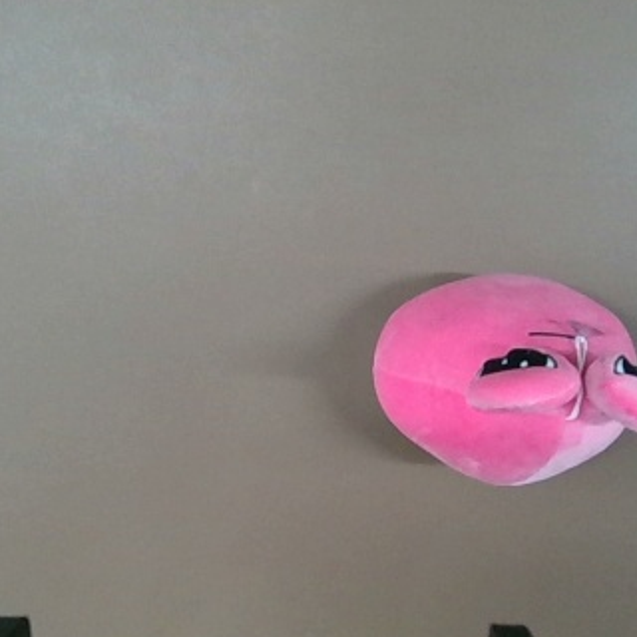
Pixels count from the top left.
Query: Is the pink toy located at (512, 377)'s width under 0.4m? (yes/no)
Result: Yes
